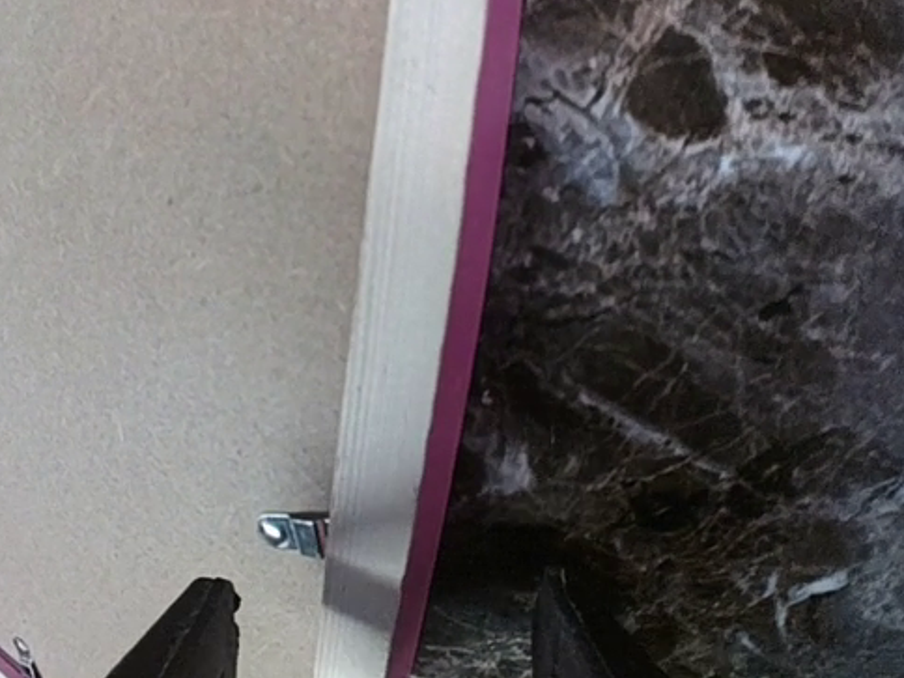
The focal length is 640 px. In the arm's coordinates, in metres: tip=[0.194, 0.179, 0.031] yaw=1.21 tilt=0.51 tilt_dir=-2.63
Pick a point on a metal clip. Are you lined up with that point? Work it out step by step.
Metal clip: at (290, 531)
Going straight down, the gripper lands at: (413, 571)
Error right in the picture: about -0.028 m
Error up in the picture: about 0.000 m
Picture right, in the arm's axes = (cos(yaw), sin(yaw)) = (cos(1.21), sin(1.21)) = (0.353, 0.936)
Picture up, in the arm's axes = (-sin(yaw), cos(yaw)) = (-0.936, 0.353)
Move = error right * picture right + error up * picture up = -0.028 * (0.353, 0.936) + 0.000 * (-0.936, 0.353) = (-0.010, -0.026) m
Goal = tip + move = (0.194, 0.179) + (-0.010, -0.026) = (0.184, 0.153) m
Length of the move = sqrt((-0.010)^2 + (-0.026)^2) = 0.028 m
Lined up (within 0.02 m)? 0.028 >= 0.02, so no
